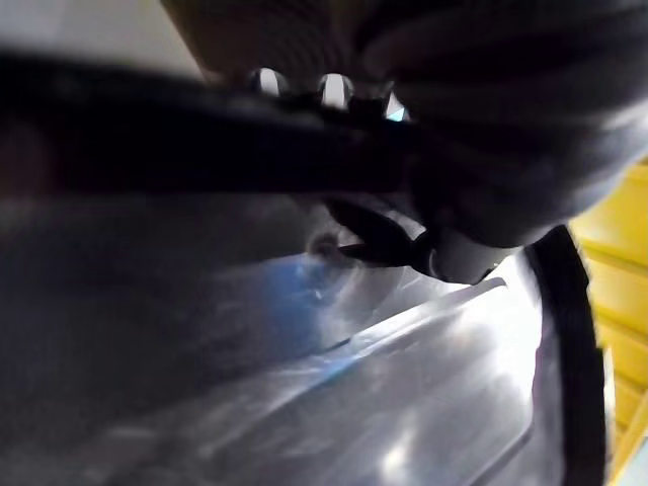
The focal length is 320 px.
<question>Given 0.73 in, is point <540, 113> nearer the camera than that?
A. No
B. Yes</question>
<answer>A</answer>
<question>i need the depth for point <119, 410>
A. 2.0 in
B. 3.1 in</question>
<answer>B</answer>
<question>What's the camera's distance to point <166, 34>?
A. 2.5 in
B. 3.9 in</question>
<answer>B</answer>
<question>Give me the depth of point <412, 471>.
A. 4.9 in
B. 8.6 in</question>
<answer>A</answer>
<question>For this image, is point <226, 117> less than 8 in away from the camera?
A. No
B. Yes</question>
<answer>B</answer>
<question>Let me know the depth of point <254, 389>.
A. 7.4 in
B. 1.8 in
C. 0.9 in
D. 3.7 in</question>
<answer>D</answer>
<question>distance from point <254, 389> to point <166, 34>?
A. 4.4 in
B. 2.0 in
C. 0.9 in
D. 0.4 in</question>
<answer>A</answer>
